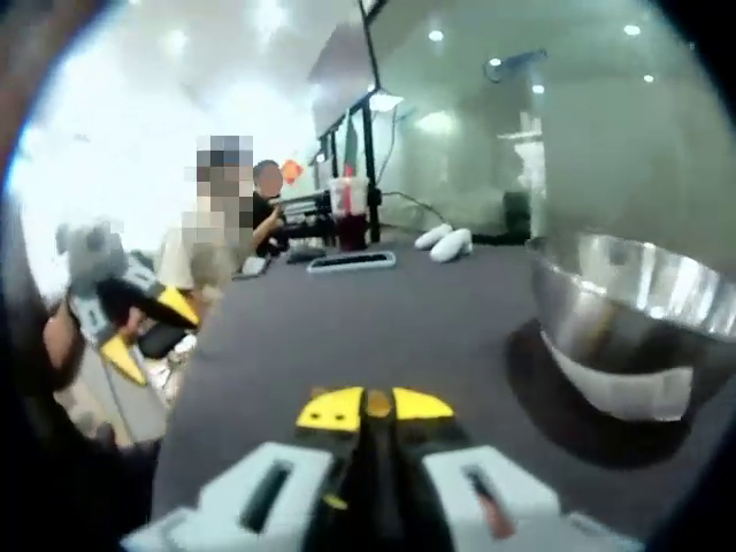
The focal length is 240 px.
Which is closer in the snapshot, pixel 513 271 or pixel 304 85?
pixel 513 271

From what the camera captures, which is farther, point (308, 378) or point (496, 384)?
point (308, 378)

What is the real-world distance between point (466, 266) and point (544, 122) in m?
0.445

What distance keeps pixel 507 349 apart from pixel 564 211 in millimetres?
489

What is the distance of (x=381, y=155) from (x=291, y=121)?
65.05 inches

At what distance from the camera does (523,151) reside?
495mm

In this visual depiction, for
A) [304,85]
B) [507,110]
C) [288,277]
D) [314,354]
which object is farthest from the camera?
[304,85]

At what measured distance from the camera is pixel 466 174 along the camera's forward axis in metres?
0.736

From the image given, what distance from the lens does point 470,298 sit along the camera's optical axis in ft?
0.920

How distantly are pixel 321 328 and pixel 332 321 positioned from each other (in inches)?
0.71

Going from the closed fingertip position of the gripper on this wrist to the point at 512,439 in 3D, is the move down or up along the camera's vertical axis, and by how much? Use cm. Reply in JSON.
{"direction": "down", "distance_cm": 3.3}

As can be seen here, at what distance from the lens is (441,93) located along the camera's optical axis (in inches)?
27.11

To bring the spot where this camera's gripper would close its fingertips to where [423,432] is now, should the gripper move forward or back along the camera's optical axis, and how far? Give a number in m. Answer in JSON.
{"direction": "back", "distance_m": 0.059}

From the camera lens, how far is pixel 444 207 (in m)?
0.905

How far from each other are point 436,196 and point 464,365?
2.893ft

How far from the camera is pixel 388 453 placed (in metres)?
0.102

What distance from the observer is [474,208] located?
750 mm

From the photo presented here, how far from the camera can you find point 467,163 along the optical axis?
71.3cm

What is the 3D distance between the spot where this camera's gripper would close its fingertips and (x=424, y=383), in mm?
38

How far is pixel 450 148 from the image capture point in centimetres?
76.5

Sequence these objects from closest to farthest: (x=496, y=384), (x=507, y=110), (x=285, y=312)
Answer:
(x=496, y=384), (x=285, y=312), (x=507, y=110)

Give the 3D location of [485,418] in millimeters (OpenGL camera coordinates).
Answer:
(64, -82, -116)

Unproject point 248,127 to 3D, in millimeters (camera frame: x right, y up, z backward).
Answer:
(-1473, 1737, -2072)

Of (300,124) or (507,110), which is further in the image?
(300,124)

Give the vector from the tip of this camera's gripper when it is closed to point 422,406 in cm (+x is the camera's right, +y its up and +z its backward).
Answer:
(0.7, 0.3, 3.9)

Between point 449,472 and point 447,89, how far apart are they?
0.980 metres

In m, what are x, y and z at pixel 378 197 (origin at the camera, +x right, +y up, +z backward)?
(0.003, 0.301, -0.856)
